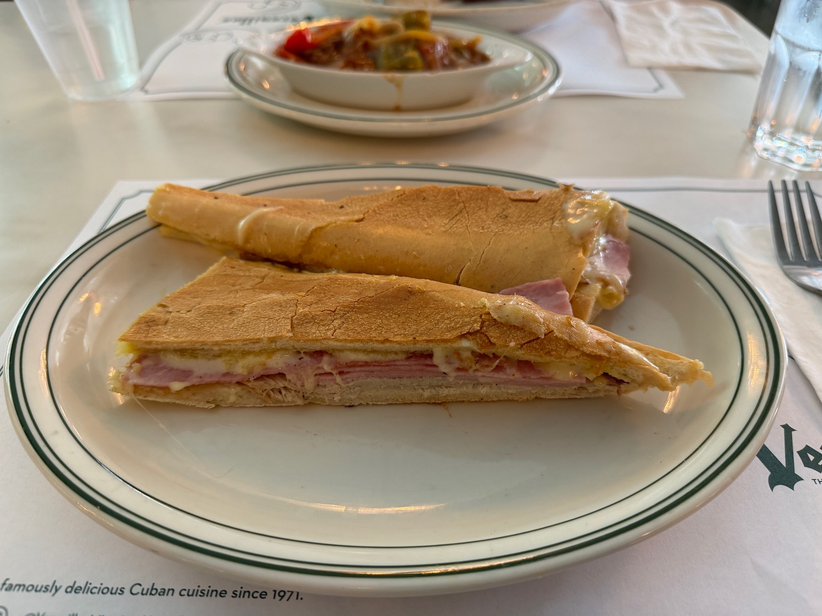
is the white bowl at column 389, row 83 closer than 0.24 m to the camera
no

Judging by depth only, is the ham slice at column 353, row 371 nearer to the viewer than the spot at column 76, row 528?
no

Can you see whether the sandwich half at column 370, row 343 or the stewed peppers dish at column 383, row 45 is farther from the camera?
stewed peppers dish

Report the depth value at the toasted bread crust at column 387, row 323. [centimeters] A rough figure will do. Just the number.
27

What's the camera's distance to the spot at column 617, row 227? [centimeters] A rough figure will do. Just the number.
33

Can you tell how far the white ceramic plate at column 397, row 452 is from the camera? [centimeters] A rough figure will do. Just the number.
26

